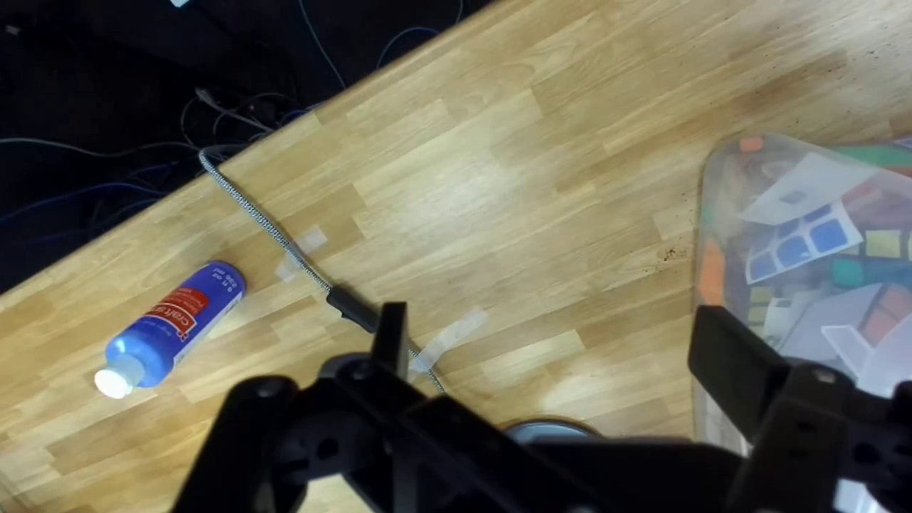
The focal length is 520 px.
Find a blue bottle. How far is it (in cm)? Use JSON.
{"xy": [144, 353], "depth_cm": 41.0}
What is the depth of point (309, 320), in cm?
54.6
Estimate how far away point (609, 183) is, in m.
0.444
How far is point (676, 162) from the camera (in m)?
0.429
